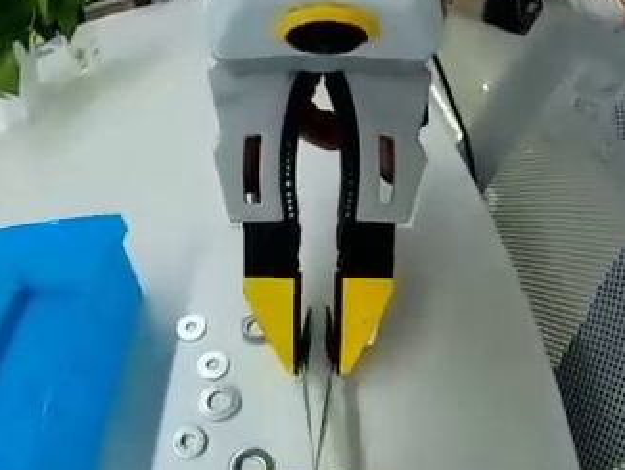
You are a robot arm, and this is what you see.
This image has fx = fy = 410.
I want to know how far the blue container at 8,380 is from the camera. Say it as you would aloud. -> Eighteen centimetres.
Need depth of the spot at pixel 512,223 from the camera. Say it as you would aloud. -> Twenty-nine centimetres.
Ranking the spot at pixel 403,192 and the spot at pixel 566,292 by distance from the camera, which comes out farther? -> The spot at pixel 566,292.
